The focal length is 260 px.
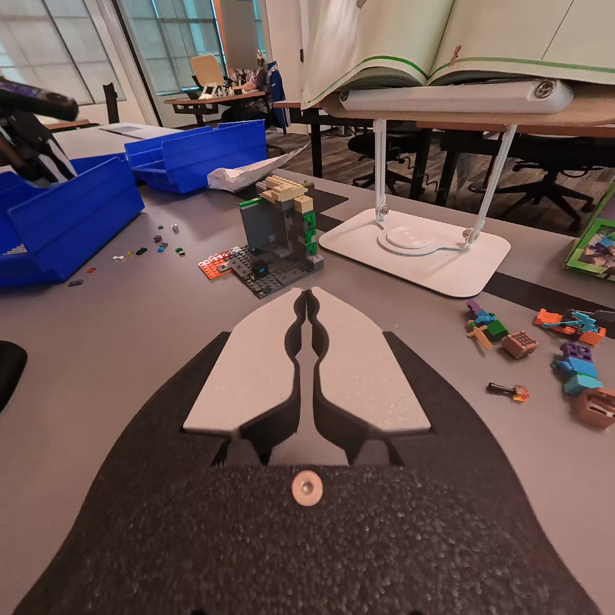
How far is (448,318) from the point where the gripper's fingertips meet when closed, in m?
0.182

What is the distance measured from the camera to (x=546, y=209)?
1.890 metres

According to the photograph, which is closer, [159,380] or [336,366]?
[336,366]

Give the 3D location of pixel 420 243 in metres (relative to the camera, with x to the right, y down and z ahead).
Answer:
(0.152, -0.087, 0.348)

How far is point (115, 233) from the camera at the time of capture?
0.469 metres

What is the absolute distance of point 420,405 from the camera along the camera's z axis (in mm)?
69

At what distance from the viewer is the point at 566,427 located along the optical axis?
17.6 cm

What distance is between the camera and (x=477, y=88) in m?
0.210

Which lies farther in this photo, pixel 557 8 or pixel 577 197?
pixel 577 197

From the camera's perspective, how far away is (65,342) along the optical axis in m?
0.277

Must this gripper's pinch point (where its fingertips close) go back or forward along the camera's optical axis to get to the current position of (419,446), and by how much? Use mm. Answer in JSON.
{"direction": "back", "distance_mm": 84}

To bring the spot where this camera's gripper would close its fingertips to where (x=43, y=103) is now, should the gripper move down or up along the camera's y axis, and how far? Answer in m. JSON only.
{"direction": "up", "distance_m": 0.294}

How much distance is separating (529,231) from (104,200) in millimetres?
670

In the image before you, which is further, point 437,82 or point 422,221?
point 422,221

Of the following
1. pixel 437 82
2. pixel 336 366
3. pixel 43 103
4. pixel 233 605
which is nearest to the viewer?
pixel 233 605

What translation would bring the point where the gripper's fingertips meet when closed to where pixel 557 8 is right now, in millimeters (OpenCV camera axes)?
(168, -193, 30)

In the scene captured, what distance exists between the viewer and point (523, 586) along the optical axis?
1.52 inches

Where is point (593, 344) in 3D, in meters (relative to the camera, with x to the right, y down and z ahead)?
(0.245, 0.032, 0.221)

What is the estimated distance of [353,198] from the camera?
520 millimetres

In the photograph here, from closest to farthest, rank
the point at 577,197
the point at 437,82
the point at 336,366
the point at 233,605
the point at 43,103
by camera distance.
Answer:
the point at 233,605 → the point at 336,366 → the point at 437,82 → the point at 43,103 → the point at 577,197

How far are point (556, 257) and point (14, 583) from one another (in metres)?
0.546

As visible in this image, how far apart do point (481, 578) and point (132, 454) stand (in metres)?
0.069

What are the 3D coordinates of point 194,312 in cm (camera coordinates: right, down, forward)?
(-12.9, 0.6, 29.7)

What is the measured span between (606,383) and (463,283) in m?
0.137

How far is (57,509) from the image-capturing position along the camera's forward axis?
0.164 metres

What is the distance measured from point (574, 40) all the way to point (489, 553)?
29.4 centimetres

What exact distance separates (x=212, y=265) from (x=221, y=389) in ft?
1.053
